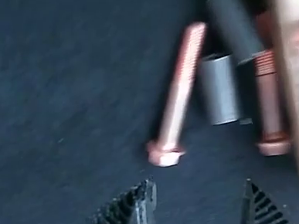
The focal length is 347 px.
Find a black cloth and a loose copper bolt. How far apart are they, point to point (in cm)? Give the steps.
Black cloth: at (24, 73), depth ≈ 19.4 cm
Loose copper bolt: at (178, 96), depth ≈ 19.6 cm
Gap across the image ≈ 8.6 cm
Depth gap = 19.6 − 19.4 = 0.2 cm
Total distance = √(gap across the image² + depth gap²) = √(8.6² + 0.2²) = 8.6 cm
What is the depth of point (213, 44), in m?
0.190
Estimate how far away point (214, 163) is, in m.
0.219
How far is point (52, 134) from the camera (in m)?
0.208
